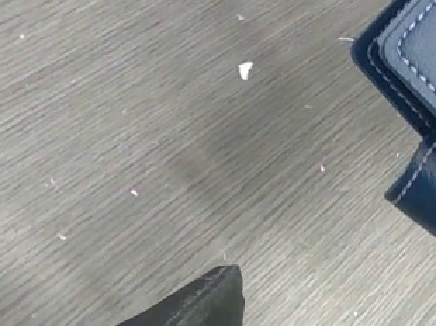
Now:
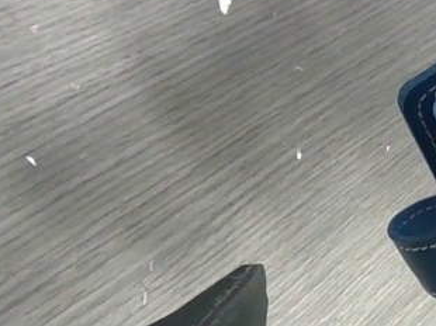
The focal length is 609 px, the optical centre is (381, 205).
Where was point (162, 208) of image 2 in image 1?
[226, 216]
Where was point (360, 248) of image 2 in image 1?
[391, 234]
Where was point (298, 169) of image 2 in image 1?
[324, 178]
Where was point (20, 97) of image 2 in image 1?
[122, 154]
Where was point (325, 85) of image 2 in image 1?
[332, 115]
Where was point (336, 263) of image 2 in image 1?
[373, 248]
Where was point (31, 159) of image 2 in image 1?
[134, 192]
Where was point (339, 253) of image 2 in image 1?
[373, 239]
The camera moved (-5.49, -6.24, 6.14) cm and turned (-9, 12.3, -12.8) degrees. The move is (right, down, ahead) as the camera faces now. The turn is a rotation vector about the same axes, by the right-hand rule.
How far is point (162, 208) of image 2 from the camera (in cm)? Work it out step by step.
Same point in image 1: (226, 216)
Lens distortion: small
With the camera's turn undone = (226, 216) rotated by (9, -12.3, 12.8) degrees = (87, 63)
Disparity in y = 63 - 208 = -145 px
Pixels from centre = 63 - 205 = -142 px
Depth = (focal length * move down - pixels from centre * move ahead) / disparity = (609 * (-6.24) - (-142) * 6.14) / (-145) = (-3800.16 - (-871.88)) / (-145) = -2928.28 / (-145) = 20.2 cm
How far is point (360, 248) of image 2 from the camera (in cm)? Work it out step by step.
Same point in image 1: (391, 234)
Lens distortion: small
With the camera's turn undone = (391, 234) rotated by (9, -12.3, 12.8) degrees = (263, 125)
Disparity in y = 125 - 248 = -123 px
Pixels from centre = 125 - 205 = -80 px
Depth = (focal length * move down - pixels from centre * move ahead) / disparity = (609 * (-6.24) - (-80) * 6.14) / (-123) = (-3800.16 - (-491.2)) / (-123) = -3308.96 / (-123) = 26.9 cm
